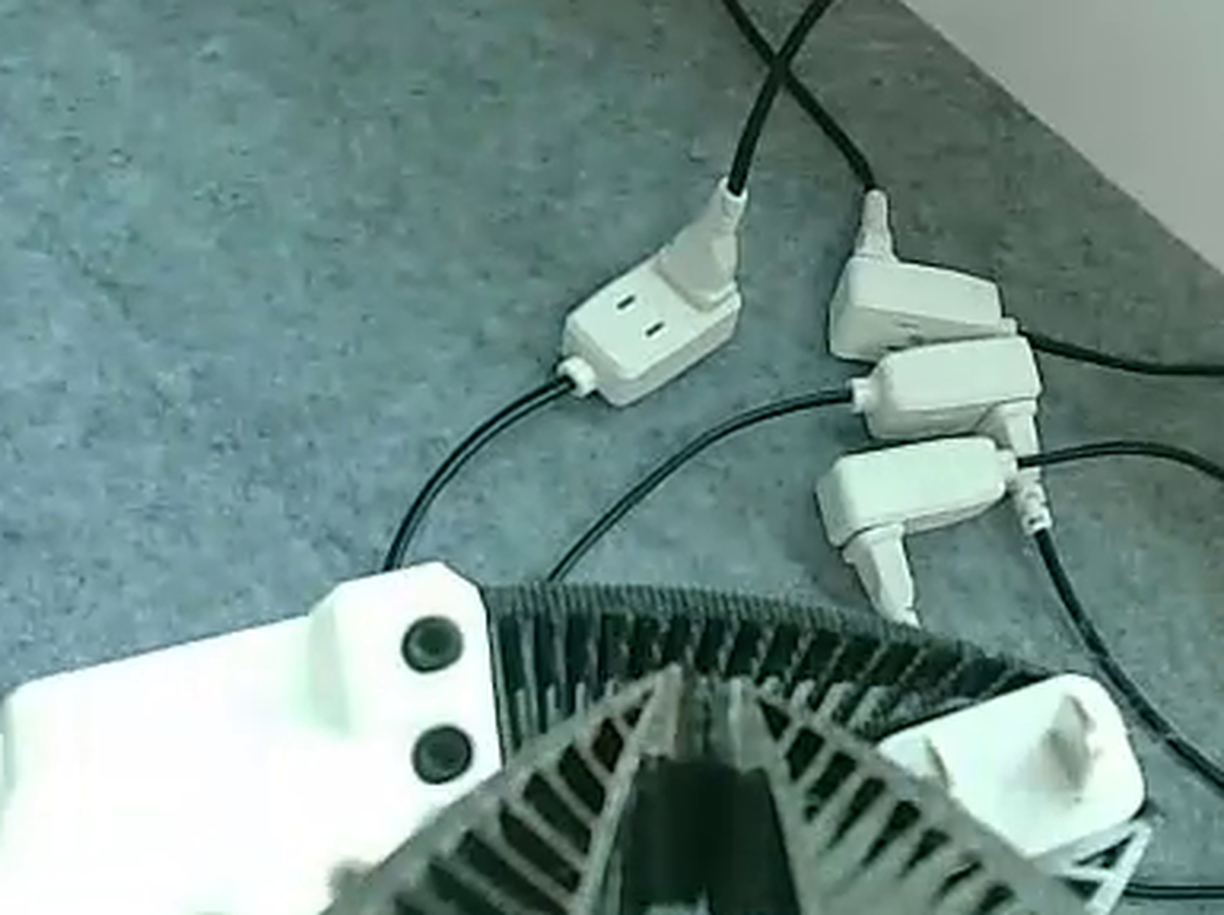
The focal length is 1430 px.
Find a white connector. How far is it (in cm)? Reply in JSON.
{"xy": [669, 309], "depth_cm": 41.7}
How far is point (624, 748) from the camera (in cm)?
11.4
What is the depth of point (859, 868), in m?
0.10
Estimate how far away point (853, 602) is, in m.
0.41
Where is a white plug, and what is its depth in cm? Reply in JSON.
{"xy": [894, 303], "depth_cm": 42.9}
